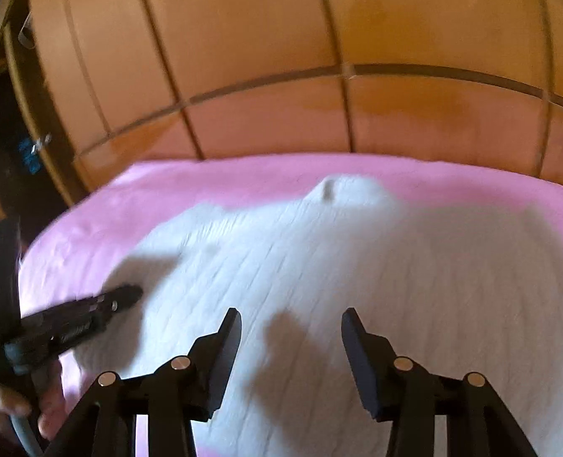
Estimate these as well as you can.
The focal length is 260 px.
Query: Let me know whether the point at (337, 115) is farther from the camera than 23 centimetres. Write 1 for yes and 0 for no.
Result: 1
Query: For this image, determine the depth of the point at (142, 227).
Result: 41.8 centimetres
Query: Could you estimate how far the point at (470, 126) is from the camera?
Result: 32.1 centimetres
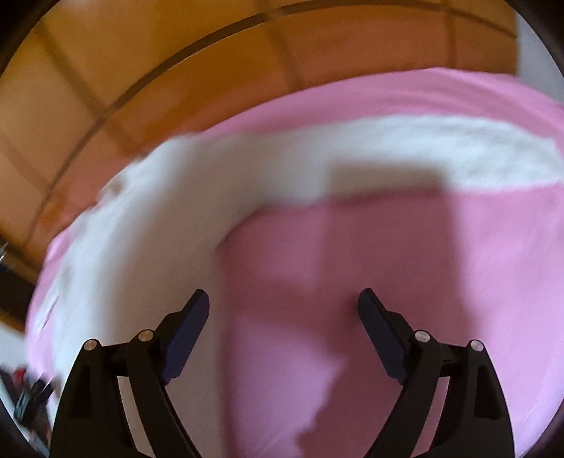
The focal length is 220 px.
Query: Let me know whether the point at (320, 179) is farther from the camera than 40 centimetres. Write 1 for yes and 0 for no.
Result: 0
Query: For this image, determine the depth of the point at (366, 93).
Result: 24.6 centimetres
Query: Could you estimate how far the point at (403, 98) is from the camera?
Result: 22.2 centimetres
